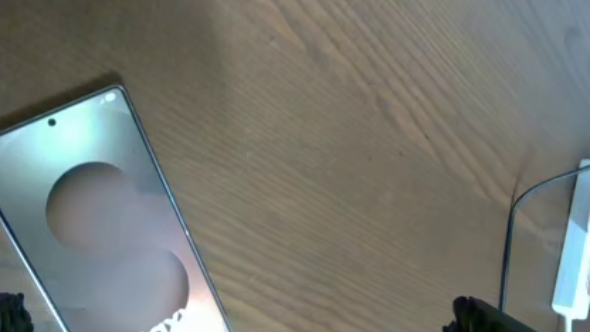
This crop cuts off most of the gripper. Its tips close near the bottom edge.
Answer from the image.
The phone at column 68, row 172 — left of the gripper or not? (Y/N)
Y.
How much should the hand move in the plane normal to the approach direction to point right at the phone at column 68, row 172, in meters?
0.086 m to the left; 0.030 m down.
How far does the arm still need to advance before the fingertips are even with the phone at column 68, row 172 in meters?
About 0.124 m.
